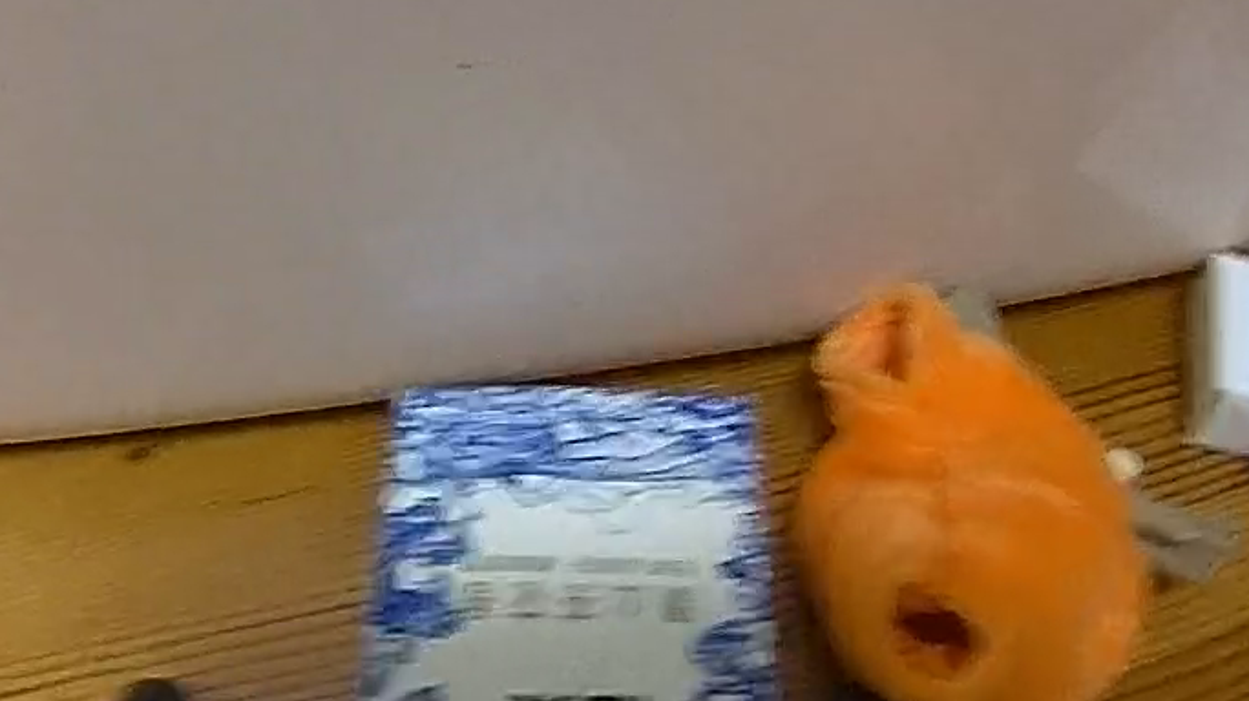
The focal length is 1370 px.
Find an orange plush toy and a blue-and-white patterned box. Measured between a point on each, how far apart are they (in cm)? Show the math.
Orange plush toy: at (959, 521), depth: about 15.6 cm
Blue-and-white patterned box: at (563, 687), depth: about 14.8 cm
Difference across the image: about 5.1 cm
Depth difference = 15.6 - 14.8 = 0.8 cm
Distance = sqrt(difference across the image^2 + depth difference^2) = sqrt(5.1^2 + 0.8^2) = 5.2 cm
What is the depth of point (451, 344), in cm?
18.7
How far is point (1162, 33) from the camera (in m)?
0.163
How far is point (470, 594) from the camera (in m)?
0.157
